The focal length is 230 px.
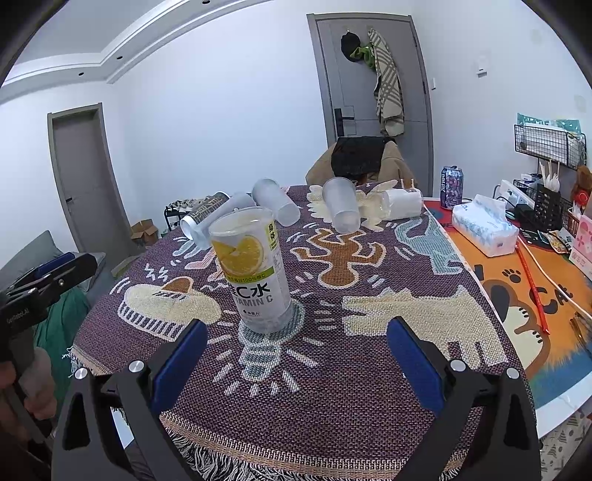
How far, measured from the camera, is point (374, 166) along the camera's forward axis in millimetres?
959

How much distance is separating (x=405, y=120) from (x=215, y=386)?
1960 mm

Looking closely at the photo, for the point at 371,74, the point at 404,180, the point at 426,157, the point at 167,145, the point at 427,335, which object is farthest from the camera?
the point at 167,145

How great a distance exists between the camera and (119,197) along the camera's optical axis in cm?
210.6

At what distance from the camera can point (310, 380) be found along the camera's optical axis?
188 mm

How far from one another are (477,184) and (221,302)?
1380mm

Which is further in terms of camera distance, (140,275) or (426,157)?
(426,157)

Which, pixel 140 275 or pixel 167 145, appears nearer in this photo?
pixel 140 275

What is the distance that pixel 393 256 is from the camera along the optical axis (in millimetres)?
347

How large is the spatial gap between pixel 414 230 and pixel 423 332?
0.263m

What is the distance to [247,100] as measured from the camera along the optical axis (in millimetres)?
1565

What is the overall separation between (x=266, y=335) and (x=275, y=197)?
1.213ft

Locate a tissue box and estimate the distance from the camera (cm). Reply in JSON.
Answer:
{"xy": [485, 231], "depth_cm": 29.7}

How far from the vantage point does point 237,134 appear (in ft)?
5.695

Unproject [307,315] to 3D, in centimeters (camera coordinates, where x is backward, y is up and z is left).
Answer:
(-26.6, -7.4, -1.4)

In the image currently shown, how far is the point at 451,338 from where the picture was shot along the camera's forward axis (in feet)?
0.620

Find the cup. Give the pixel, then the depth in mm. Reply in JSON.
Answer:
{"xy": [251, 269], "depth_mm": 197}

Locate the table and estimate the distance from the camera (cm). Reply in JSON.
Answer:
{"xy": [370, 399], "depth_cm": 16.0}

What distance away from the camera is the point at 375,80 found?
130.9cm

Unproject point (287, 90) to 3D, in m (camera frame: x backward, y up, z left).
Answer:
(-1.486, 1.308, 0.066)
